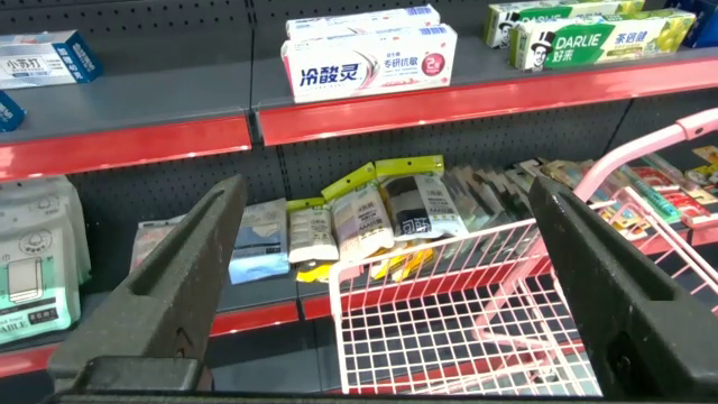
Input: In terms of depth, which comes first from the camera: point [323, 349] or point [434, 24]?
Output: point [434, 24]
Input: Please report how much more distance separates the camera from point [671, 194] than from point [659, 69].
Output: roughly 51.7 cm
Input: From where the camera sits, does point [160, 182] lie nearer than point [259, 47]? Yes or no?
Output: no
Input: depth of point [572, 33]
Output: roughly 45.8 cm
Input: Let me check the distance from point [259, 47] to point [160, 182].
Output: roughly 42.6 cm
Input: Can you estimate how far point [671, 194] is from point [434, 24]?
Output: roughly 97.1 cm
